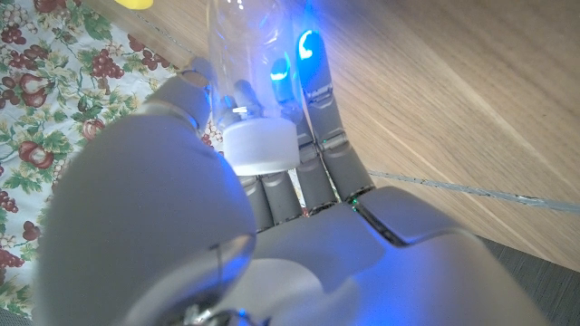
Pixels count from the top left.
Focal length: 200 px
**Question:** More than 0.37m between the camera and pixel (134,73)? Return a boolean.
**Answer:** true

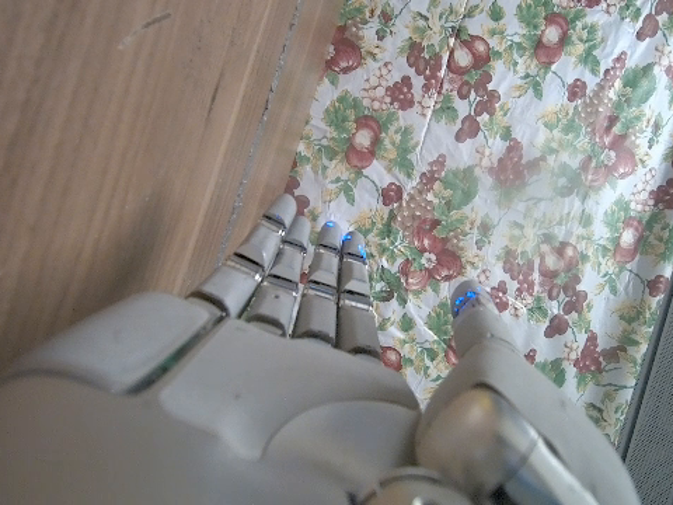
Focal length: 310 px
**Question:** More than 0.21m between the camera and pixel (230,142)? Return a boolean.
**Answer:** true

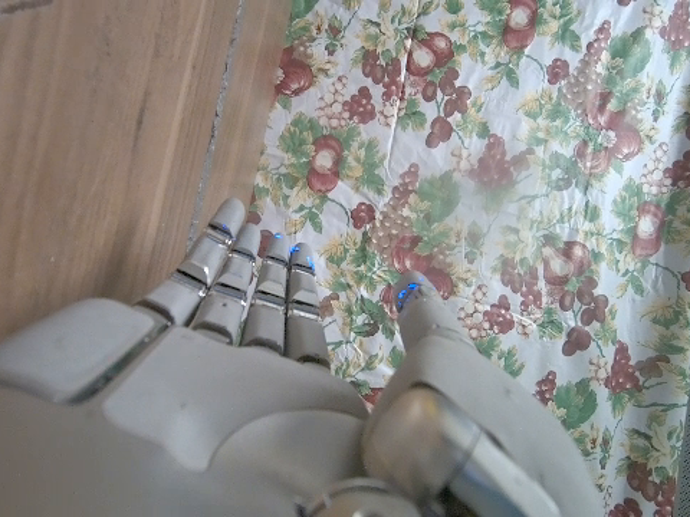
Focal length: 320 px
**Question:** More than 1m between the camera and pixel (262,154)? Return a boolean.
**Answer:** false

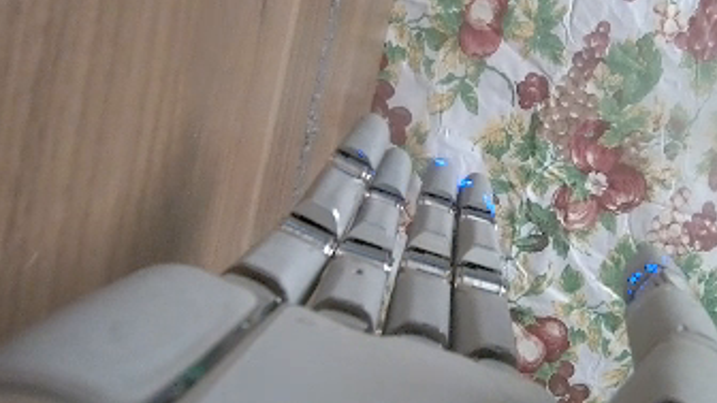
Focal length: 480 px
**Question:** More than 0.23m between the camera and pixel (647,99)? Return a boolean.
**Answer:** true

